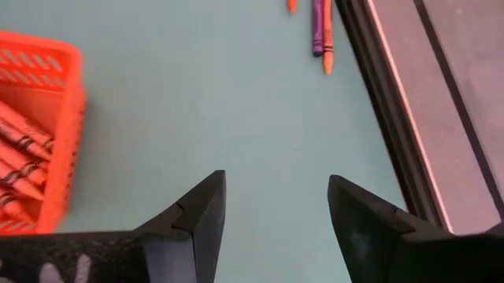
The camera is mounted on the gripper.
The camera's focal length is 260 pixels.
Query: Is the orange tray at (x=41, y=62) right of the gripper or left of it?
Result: Left, no doubt.
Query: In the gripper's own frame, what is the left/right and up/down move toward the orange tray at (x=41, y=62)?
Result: Go 13.2 cm to the left and 4.8 cm up.
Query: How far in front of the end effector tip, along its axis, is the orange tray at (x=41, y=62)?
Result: Around 5.7 cm to go.
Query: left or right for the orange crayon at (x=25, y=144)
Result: Left, that's it.
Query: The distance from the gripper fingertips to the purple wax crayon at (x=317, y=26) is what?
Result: 18.3 cm from the fingertips.
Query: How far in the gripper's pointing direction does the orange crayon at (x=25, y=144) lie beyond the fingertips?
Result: Roughly 5.2 cm.
